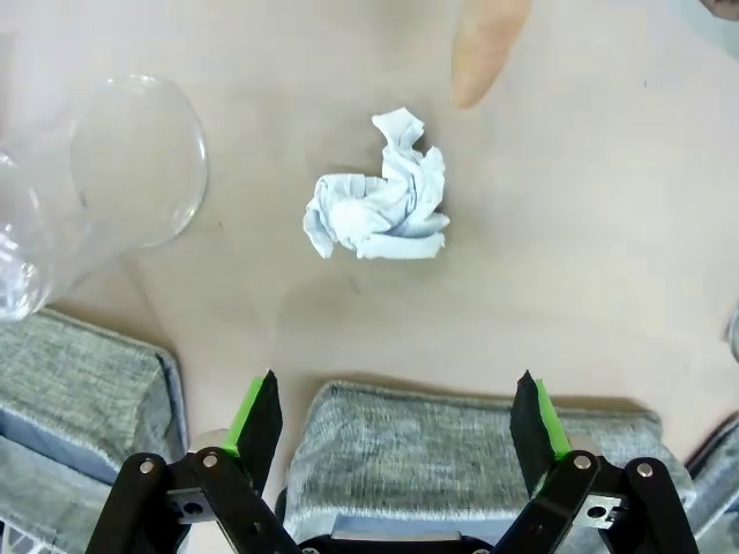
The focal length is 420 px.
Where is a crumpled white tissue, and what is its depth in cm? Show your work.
Location: (380, 208)
Edge pixels: (316, 183), (443, 183)
Size in the image = 443 - 316 = 127 px
Real size: about 6.0 cm
Depth = focal length * real size / size in the image = 420 * 6.0 / 127 = 19.8 cm
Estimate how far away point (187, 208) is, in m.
0.186
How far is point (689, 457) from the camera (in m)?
0.331
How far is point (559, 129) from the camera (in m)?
0.195
